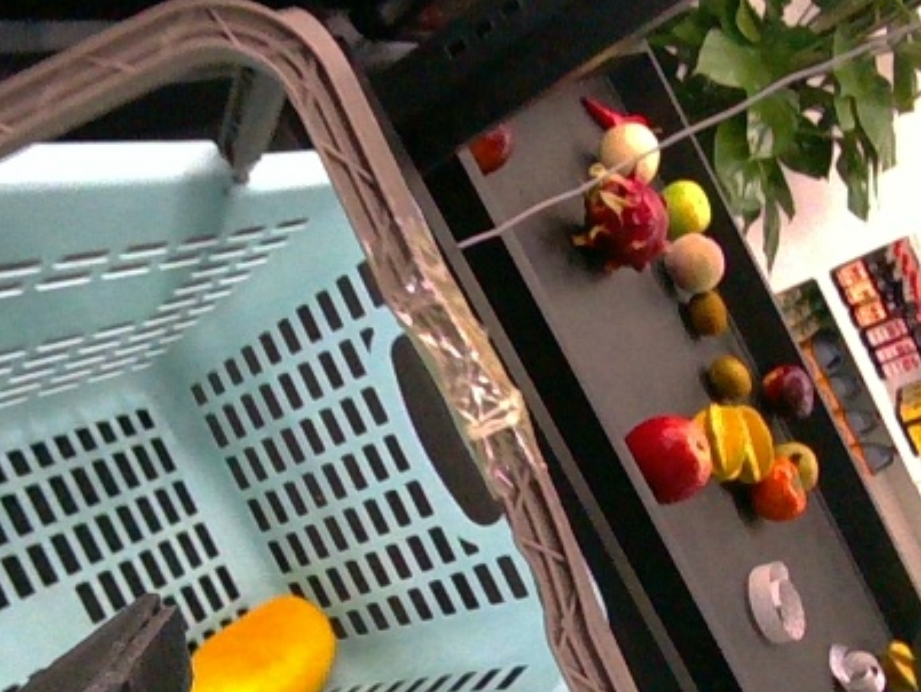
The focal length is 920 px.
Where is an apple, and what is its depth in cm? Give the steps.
Pixel: (667, 443)
Opposite edges: (656, 417), (693, 493)
Size in the image = sqrt((693 - 656)^2 + (493 - 417)^2) = 85 px
Physical size: about 9.1 cm
Distance = focal length * physical size / size in the image = 920 * 9.1 / 85 = 98.5 cm
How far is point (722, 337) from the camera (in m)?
1.397
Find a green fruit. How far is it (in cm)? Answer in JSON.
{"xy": [686, 202], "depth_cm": 129.9}
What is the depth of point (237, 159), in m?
0.333
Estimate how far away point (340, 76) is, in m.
0.226
